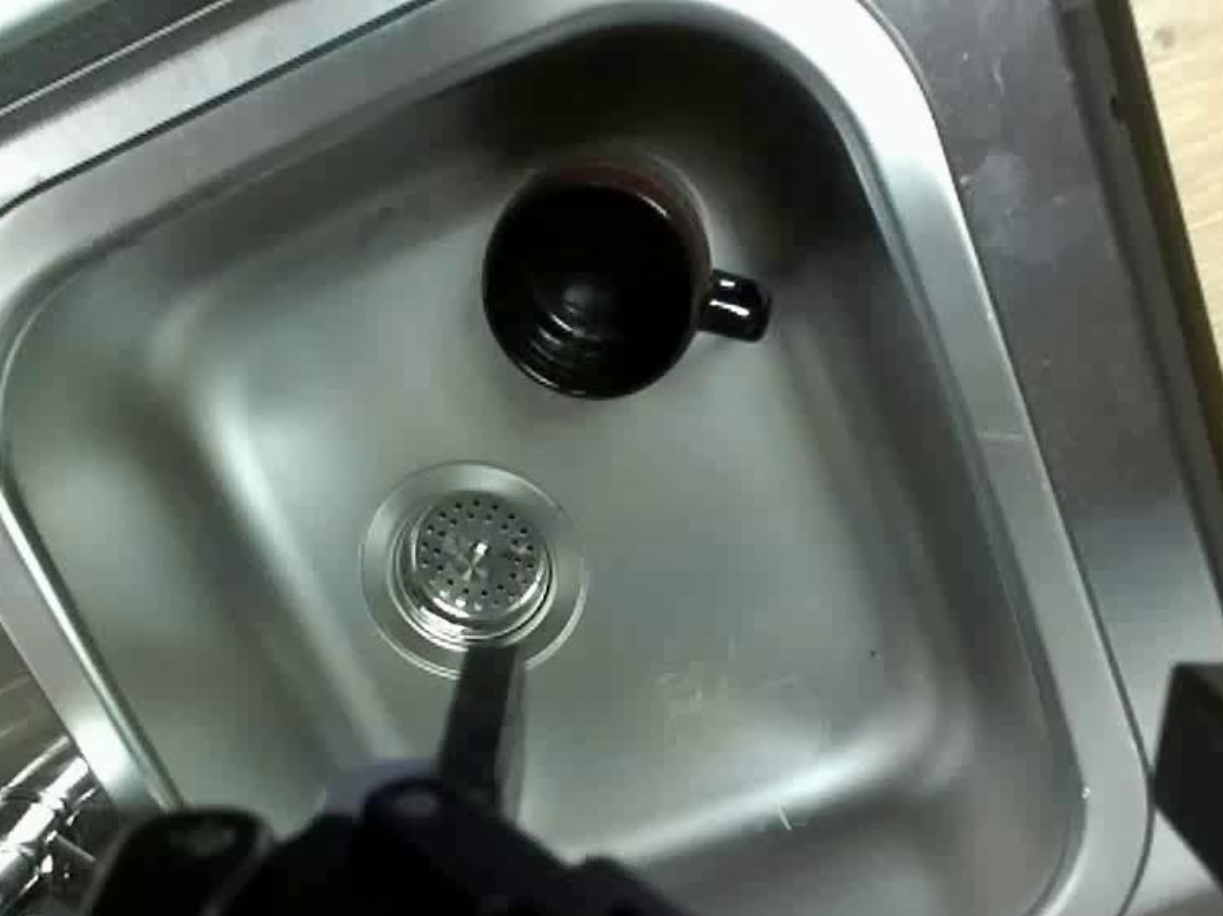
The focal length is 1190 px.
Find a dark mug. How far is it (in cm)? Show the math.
Pixel: (604, 281)
Edge pixels: (491, 324), (704, 234)
Apparent size = sqrt((704 - 491)^2 + (324 - 234)^2) = 231 px
Real size ≈ 9.2 cm
Depth = focal length * real size / apparent size = 1190 * 9.2 / 231 = 47.4 cm
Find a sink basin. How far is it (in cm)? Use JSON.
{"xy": [242, 448], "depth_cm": 62.3}
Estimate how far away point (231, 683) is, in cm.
63.5
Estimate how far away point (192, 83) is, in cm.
41.2
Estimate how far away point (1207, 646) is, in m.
0.472
